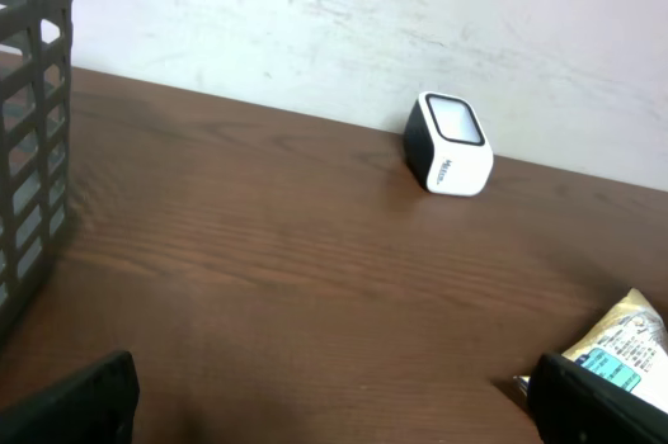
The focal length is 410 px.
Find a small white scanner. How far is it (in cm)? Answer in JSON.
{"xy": [447, 150], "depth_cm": 48.3}
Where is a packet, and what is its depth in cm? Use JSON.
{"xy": [625, 350], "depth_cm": 30.9}
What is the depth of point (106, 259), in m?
0.30
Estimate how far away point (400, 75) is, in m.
0.57
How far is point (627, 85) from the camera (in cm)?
62.0
